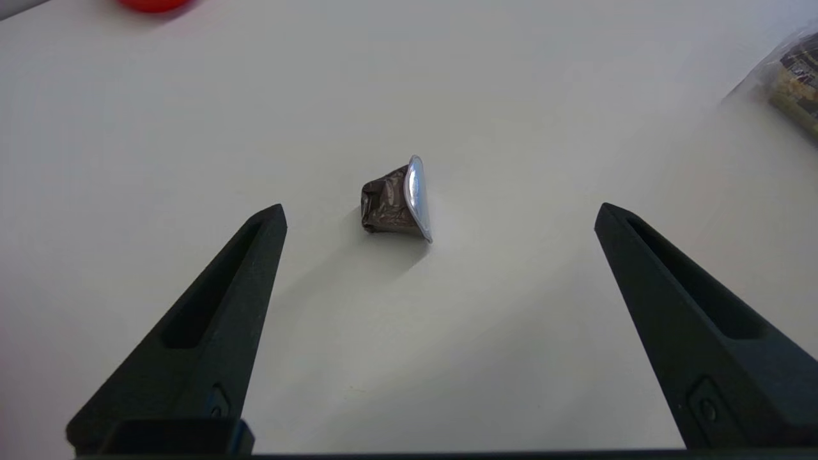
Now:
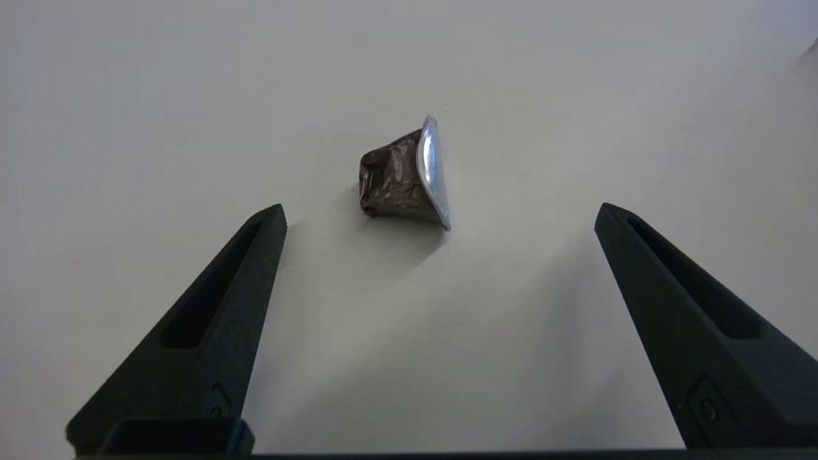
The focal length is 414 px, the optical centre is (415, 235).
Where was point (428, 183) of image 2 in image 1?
[412, 206]
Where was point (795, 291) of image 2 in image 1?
hidden
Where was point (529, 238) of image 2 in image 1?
[498, 250]
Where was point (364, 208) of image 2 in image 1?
[365, 226]
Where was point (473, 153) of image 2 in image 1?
[453, 181]
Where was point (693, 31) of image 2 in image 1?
[639, 76]
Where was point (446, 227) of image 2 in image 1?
[429, 240]
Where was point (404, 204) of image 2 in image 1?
[395, 223]
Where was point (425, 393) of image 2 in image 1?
[412, 374]
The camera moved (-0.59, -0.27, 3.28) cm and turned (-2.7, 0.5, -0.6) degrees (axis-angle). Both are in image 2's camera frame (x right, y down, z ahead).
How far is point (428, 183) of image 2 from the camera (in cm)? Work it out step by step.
In image 1: (412, 206)
Lens distortion: small
Without the rotation = (412, 206) rotated by (2.7, -0.5, 0.6) degrees = (409, 186)
Shift in x = 409 - 428 = -19 px
Pixels from centre = 409 - 415 = -6 px
Depth = (focal length * move right - pixels from centre * move ahead) / shift = (414 * (-0.59) - (-6) * 3.28) / (-19) = (-244.26 - (-19.68)) / (-19) = -224.58 / (-19) = 11.8 cm
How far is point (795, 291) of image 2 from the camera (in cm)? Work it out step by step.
In image 1: hidden, so can't triangulate
Estimated depth ~ 14.5 cm
